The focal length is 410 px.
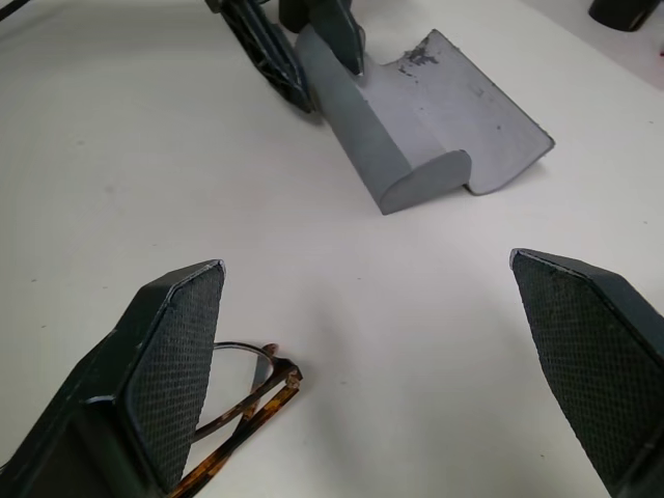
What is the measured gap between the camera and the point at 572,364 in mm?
77

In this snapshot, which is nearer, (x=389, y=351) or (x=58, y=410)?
(x=58, y=410)

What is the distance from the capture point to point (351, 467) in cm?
15.0

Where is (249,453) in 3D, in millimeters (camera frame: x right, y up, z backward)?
(-28, -75, -149)

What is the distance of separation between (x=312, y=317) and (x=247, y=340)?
0.03 meters

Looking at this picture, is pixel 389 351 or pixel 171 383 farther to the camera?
pixel 389 351

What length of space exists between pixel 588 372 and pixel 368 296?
0.12 m

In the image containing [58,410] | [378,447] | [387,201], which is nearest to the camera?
[58,410]

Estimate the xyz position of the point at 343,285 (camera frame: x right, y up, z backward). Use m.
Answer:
(0.008, -0.018, -0.196)

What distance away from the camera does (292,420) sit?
0.16 metres

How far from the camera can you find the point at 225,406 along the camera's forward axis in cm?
15.8

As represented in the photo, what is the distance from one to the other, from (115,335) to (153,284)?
0.045 ft

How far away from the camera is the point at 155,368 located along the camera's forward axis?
0.06m

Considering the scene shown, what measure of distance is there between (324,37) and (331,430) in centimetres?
23.5

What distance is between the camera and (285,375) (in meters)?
0.16

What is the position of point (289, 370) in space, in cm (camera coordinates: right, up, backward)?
(-1.5, -4.9, -16.5)

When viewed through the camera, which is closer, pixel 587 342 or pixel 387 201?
pixel 587 342

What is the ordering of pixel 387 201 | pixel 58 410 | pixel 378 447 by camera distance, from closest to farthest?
1. pixel 58 410
2. pixel 378 447
3. pixel 387 201

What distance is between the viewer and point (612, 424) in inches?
2.61

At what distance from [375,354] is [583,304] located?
0.11 meters

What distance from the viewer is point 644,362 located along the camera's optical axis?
6.0cm

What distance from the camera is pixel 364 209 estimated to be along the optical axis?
23.0 centimetres
